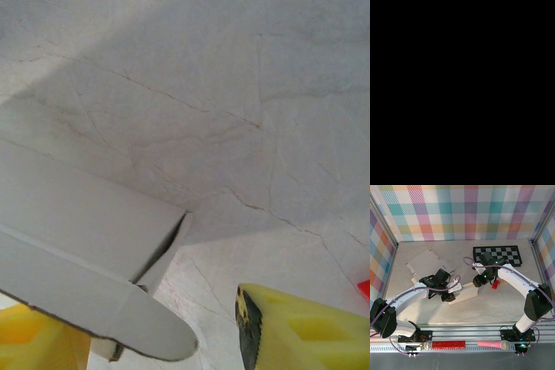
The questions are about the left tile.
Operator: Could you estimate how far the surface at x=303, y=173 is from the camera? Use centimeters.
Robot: about 20.3 cm
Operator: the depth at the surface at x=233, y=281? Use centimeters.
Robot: about 21.8 cm
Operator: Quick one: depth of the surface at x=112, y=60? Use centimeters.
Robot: about 21.3 cm
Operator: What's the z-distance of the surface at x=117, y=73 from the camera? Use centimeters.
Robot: about 21.4 cm
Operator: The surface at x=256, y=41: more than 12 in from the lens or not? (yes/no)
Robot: no
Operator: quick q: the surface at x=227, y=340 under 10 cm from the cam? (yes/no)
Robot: no
